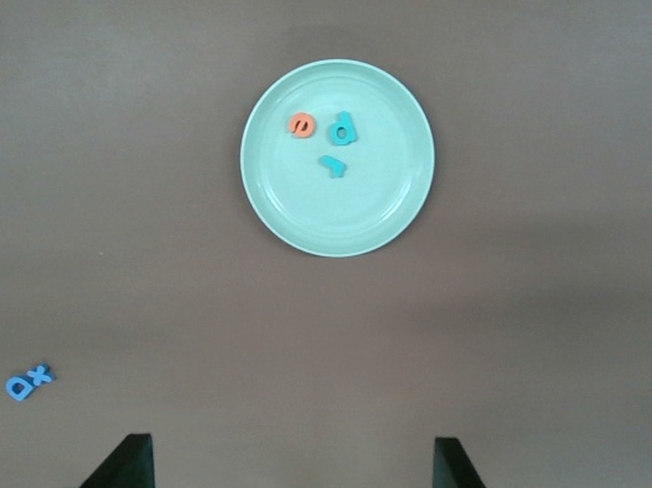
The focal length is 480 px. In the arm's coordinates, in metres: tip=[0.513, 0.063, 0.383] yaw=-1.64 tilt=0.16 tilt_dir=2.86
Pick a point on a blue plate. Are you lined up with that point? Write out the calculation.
Blue plate: at (324, 211)
Spot straight below the gripper: (327, 235)
Offset right in the picture ≈ -0.004 m
Offset up in the picture ≈ 0.027 m
Picture right, in the arm's axes = (cos(yaw), sin(yaw)) = (cos(-1.64), sin(-1.64)) = (-0.069, -0.998)
Picture up, in the arm's axes = (-sin(yaw), cos(yaw)) = (0.998, -0.069)
Move = offset right × picture right + offset up × picture up = -0.004 × (-0.069, -0.998) + 0.027 × (0.998, -0.069) = (0.027, 0.002) m
Target = tip + move = (0.513, 0.063) + (0.027, 0.002) = (0.540, 0.065) m
Length of the move = √(0.027² + 0.002²) = 0.027 m
Lined up (within 0.02 m)? 0.027 ≥ 0.02, so no
